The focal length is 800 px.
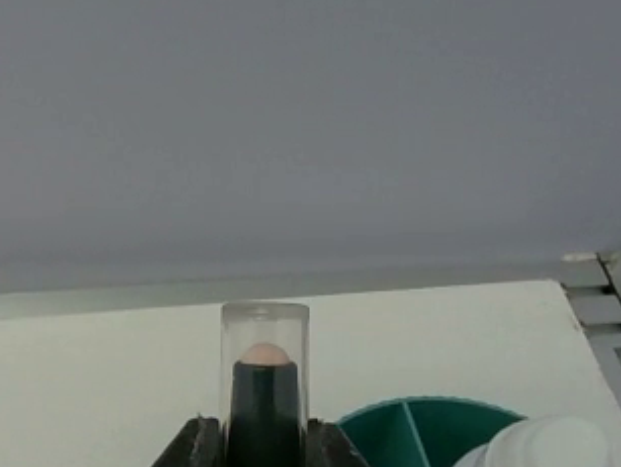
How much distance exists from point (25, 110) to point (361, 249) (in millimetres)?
209

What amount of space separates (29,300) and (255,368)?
0.317 meters

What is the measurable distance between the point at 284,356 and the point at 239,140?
0.866 feet

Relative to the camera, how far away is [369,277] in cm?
48.4

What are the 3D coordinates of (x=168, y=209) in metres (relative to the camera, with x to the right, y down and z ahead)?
(-0.075, -0.012, 0.422)

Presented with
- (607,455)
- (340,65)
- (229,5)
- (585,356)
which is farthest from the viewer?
(585,356)

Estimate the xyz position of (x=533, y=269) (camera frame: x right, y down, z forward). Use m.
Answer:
(0.140, 0.024, 0.513)

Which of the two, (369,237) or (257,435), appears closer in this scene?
(257,435)

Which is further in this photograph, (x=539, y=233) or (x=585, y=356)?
(x=539, y=233)

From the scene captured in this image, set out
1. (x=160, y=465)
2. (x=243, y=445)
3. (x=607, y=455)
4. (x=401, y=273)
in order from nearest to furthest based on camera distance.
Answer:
(x=160, y=465), (x=243, y=445), (x=607, y=455), (x=401, y=273)

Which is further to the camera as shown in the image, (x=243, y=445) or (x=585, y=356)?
(x=585, y=356)

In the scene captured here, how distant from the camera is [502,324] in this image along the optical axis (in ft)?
1.509

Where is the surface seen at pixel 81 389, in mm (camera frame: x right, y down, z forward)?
(-115, 78, 388)

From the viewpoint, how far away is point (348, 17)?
35.9 cm

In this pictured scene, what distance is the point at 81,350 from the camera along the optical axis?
403 mm

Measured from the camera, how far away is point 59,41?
0.336 metres

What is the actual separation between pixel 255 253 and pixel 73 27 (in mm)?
174

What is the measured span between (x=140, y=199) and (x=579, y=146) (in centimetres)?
23.9

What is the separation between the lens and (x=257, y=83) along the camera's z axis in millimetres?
375

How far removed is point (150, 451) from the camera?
0.370 meters

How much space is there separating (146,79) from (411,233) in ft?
0.622

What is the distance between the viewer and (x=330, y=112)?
15.63 inches

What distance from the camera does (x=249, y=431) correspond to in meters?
0.138
